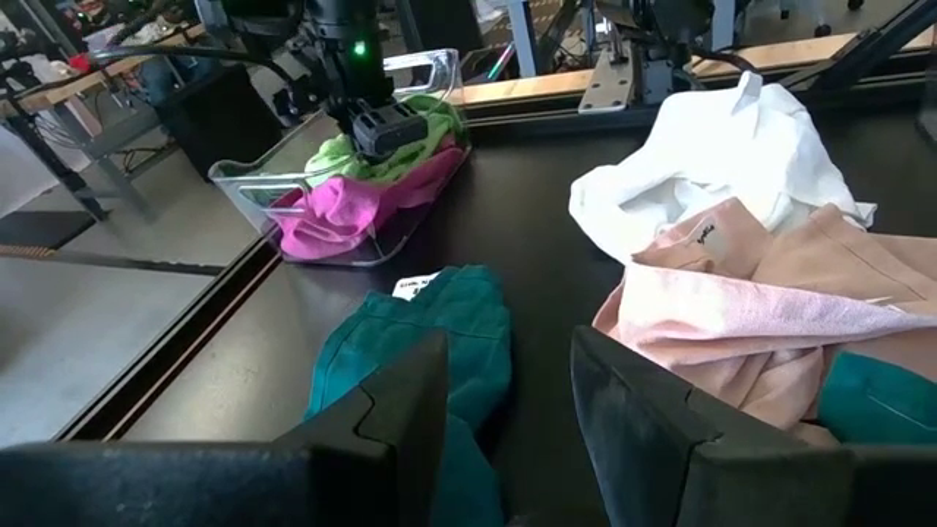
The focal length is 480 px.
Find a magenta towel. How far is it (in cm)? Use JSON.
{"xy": [349, 205], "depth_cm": 39.4}
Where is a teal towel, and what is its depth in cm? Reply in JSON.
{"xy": [457, 306], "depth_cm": 33.1}
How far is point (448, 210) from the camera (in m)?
0.474
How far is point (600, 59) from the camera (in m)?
0.587
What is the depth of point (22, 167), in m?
3.425
